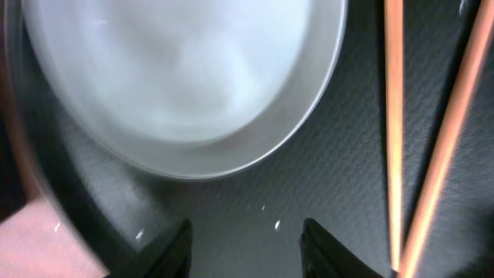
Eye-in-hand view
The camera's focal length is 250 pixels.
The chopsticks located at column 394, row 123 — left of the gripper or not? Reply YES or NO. NO
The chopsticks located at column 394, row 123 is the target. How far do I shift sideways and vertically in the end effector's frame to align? right 3.3 inches and up 0.8 inches
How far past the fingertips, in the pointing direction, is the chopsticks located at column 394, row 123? roughly 2.4 inches
